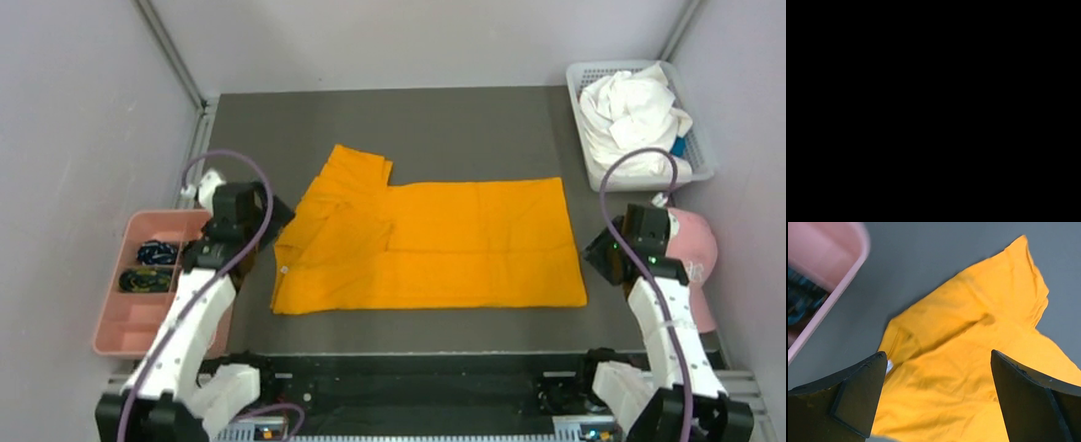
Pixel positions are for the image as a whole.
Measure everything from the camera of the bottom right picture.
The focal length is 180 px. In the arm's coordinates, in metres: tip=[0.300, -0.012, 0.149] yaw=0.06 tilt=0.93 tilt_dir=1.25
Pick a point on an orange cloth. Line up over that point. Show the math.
Orange cloth: pixel (971, 337)
Going straight down, the gripper lands at: (901, 342)
Error right in the image ≈ 0.123 m
Error up in the image ≈ 0.005 m
Image right, in the arm's axes = (cos(yaw), sin(yaw)) = (cos(0.06), sin(0.06)) = (0.998, 0.060)
Image up, in the arm's axes = (-sin(yaw), cos(yaw)) = (-0.060, 0.998)
Move = error right · image right + error up · image up = 0.123 · (0.998, 0.060) + 0.005 · (-0.060, 0.998) = (0.122, 0.012) m
Goal = tip + move = (0.300, -0.012) + (0.122, 0.012) = (0.422, 0.000) m
Length of the move = √(0.122² + 0.012²) = 0.123 m
Already lined up (within 0.02 m)? 0.123 ≥ 0.02, so no
